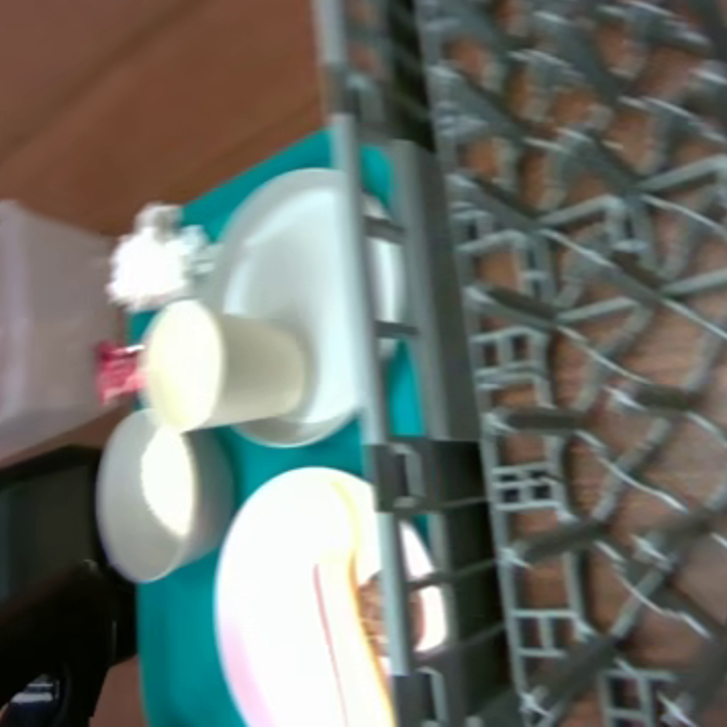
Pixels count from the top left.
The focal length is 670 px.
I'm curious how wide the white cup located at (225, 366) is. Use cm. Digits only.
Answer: 6.4
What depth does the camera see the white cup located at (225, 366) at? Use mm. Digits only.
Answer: 372
